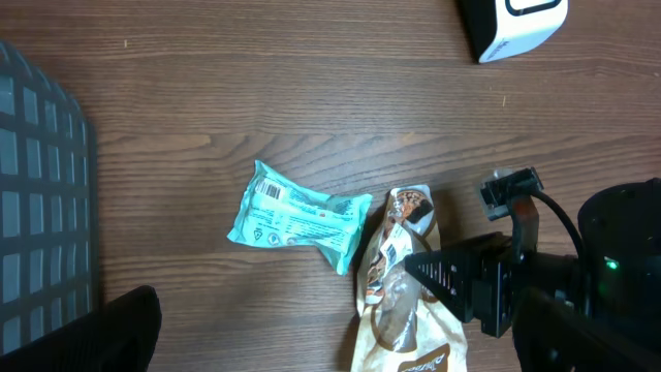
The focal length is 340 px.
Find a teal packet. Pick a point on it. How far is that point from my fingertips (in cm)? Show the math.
Where the fingertips would meet: at (329, 305), depth ~ 9.5 cm
Teal packet: at (290, 216), depth ~ 32.7 cm
Ahead = object depth - fingertip depth = 32.7 - 9.5 = 23.2 cm
Right of the fingertips ~ -4.0 cm
Down from the fingertips ~ -0.5 cm
Straight-line distance = sqrt(ahead**2 + right**2 + down**2) = sqrt(23.2**2 + (-4.0)**2 + (-0.5)**2) = 23.5 cm
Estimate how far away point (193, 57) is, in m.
0.355
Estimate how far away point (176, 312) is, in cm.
33.3
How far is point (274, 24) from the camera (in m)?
0.371
